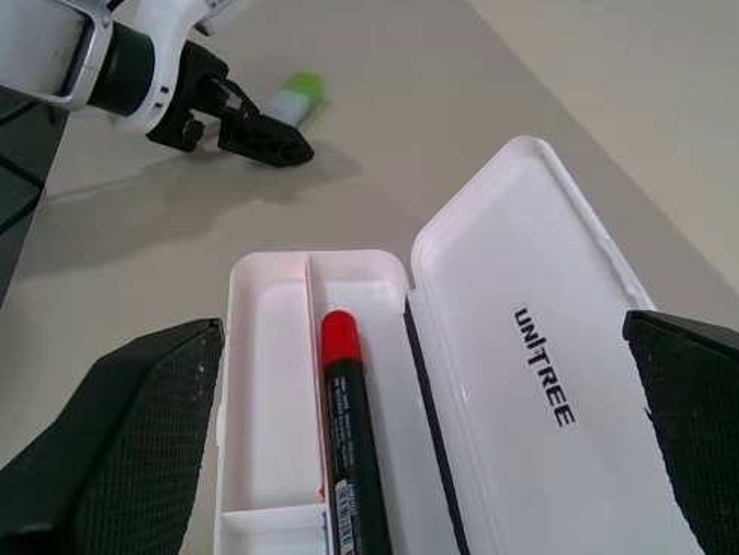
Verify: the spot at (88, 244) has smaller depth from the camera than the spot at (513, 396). No
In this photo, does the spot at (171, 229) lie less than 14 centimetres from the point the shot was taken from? No
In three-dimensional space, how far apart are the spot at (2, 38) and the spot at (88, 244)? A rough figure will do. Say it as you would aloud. Eleven centimetres
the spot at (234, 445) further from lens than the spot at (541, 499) Yes
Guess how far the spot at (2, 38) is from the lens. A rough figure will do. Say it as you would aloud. Twenty-eight centimetres
